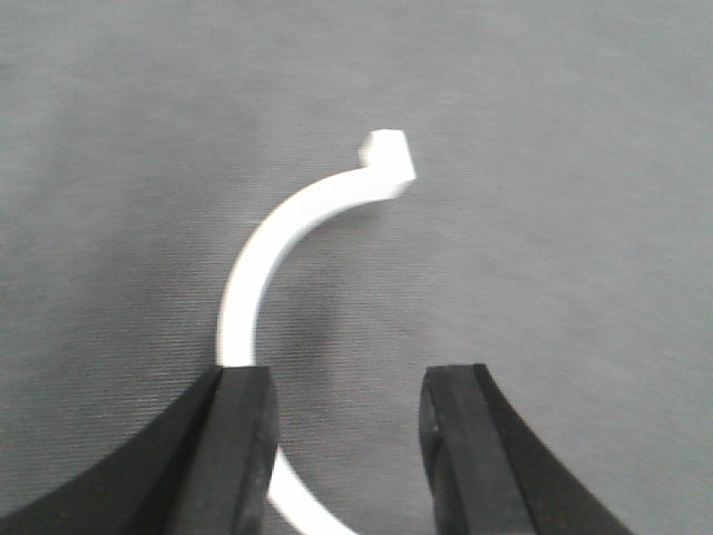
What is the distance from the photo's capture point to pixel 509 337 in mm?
245

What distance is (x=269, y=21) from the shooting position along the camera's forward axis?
0.936ft

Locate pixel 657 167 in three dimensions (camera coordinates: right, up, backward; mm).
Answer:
(172, 41, -304)

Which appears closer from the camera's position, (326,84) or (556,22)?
(326,84)

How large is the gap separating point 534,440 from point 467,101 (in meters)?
0.236

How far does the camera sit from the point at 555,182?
0.284 m

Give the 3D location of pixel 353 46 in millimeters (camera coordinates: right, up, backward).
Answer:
(6, 103, -291)

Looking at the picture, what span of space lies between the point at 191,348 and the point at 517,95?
0.214m

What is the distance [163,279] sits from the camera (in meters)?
0.222

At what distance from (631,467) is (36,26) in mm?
326

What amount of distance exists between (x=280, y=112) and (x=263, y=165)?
31mm

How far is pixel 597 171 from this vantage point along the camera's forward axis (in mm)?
293

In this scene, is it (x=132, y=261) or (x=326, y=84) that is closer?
(x=132, y=261)

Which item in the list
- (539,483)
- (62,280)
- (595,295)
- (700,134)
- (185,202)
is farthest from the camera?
(700,134)

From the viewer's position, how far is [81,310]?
0.211 metres

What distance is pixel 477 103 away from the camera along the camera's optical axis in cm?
29.4

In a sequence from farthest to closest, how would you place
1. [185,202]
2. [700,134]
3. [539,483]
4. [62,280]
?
[700,134] > [185,202] > [62,280] > [539,483]

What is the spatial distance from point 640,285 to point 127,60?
0.873 ft

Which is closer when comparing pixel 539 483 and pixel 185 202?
pixel 539 483

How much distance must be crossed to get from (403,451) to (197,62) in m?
0.198

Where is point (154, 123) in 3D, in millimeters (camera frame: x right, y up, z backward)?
(-84, 53, -249)

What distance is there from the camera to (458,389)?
0.095 meters

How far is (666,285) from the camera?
0.274m
